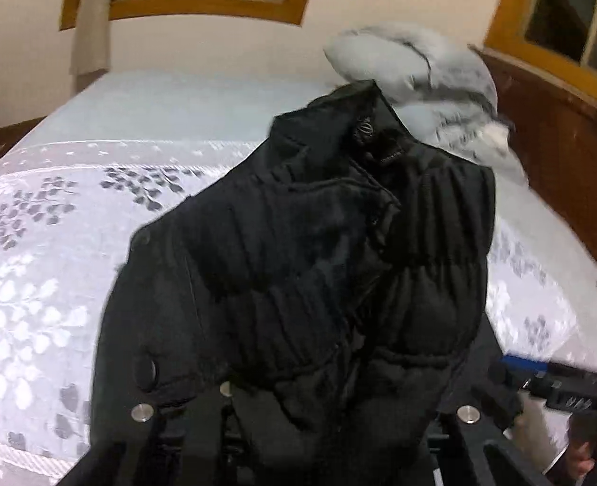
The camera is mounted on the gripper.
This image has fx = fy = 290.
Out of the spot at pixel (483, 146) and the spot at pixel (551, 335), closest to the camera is the spot at pixel (551, 335).
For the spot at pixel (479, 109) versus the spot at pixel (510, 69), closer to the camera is the spot at pixel (479, 109).
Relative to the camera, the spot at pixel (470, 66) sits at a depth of 850 mm.
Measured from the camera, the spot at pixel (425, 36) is 895 mm away.
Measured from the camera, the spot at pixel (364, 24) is 1657 mm away.
